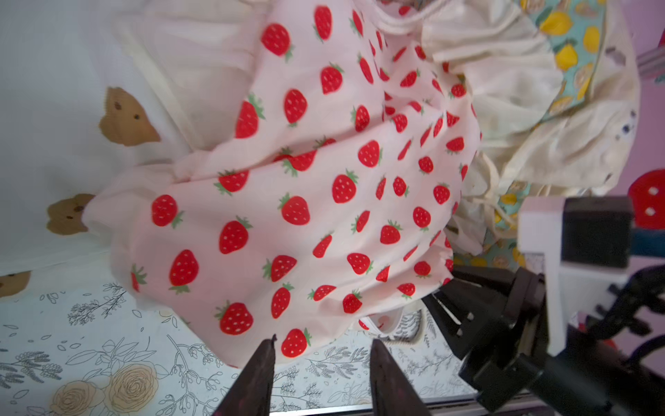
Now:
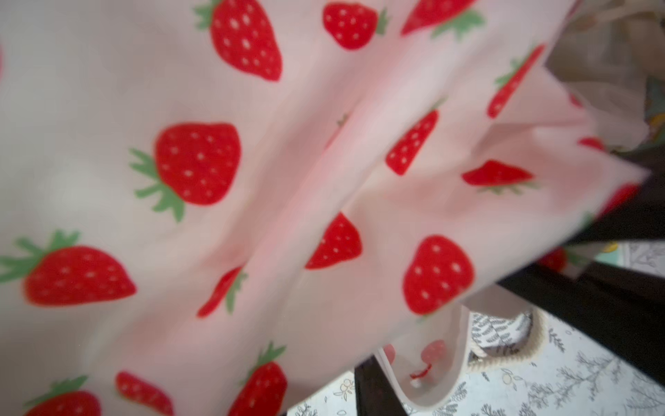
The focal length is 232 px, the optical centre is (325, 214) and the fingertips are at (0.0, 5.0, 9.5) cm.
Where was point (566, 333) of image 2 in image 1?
[432, 338]
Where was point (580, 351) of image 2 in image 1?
[435, 349]
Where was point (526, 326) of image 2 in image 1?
[416, 329]
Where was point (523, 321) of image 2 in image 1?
[415, 327]
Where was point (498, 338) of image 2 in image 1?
[401, 332]
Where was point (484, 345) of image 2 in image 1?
[394, 334]
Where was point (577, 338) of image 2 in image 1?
[436, 342]
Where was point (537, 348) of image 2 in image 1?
[417, 341]
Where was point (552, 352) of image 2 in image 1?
[423, 346]
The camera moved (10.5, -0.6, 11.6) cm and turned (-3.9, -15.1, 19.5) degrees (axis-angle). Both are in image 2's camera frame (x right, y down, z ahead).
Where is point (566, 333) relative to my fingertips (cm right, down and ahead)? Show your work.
Same point in image 1: (432, 338)
Lens distortion: small, but non-square pixels can throw off triangulation
Estimated depth ≈ 18.8 cm
Right of the camera ≈ 19.7 cm
Down from the camera ≈ 9.0 cm
Offset = (right, down, depth) - fingertips = (19.7, 9.0, 18.8) - (0.0, 5.0, 9.5) = (19.7, 4.0, 9.3) cm
Would closing now pinch that exact spot? no
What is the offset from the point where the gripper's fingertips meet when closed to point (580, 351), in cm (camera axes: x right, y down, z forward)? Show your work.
Same point in image 1: (435, 349)
Lens distortion: small, but non-square pixels can throw off triangulation
Estimated depth ≈ 18.7 cm
Right of the camera ≈ 20.7 cm
Down from the camera ≈ 10.4 cm
Offset = (right, down, depth) - fingertips = (20.7, 10.4, 18.7) - (0.0, 5.0, 9.5) = (20.7, 5.4, 9.2) cm
Would closing now pinch that exact spot? no
